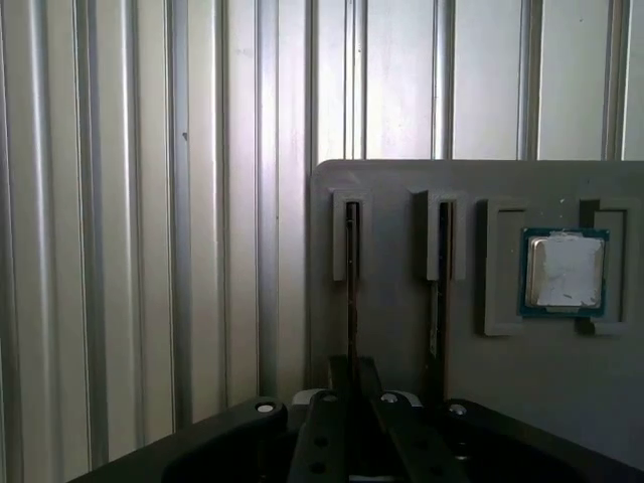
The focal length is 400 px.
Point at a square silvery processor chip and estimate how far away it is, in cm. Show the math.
Position in the image: (565, 271)
Opposite edges: (562, 315), (565, 229)
Size in the image = sqrt((565 - 562)^2 + (315 - 229)^2) = 86 px
True size: about 3.6 cm
Distance = focal length * true size / size in the image = 400 * 3.6 / 86 = 16.7 cm
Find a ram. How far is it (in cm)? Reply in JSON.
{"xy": [352, 292], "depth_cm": 16.6}
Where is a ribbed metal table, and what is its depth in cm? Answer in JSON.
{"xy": [131, 202], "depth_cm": 17.8}
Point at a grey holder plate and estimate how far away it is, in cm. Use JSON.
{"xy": [401, 181], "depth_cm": 16.9}
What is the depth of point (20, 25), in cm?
17.2
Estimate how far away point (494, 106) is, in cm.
17.7
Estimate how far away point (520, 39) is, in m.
0.176
